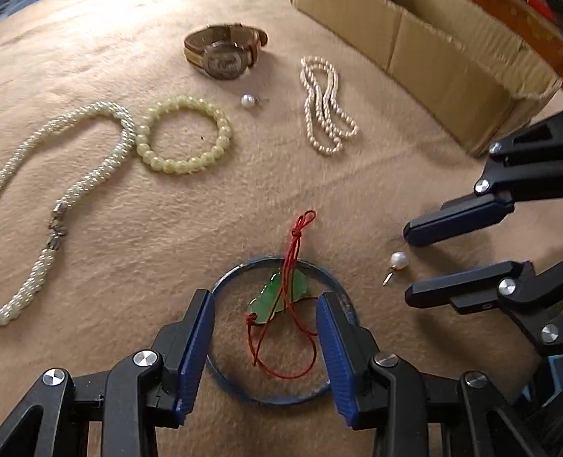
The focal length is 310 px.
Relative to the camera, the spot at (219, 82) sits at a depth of 8in.
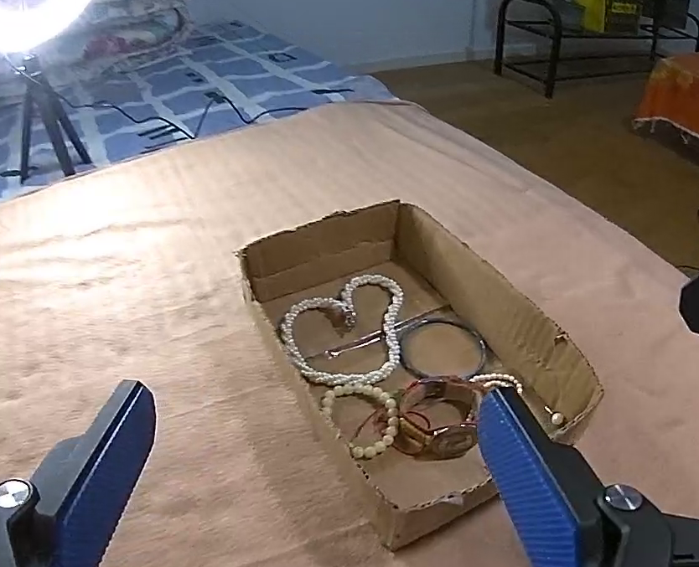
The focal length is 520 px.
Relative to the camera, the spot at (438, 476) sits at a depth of 13in.
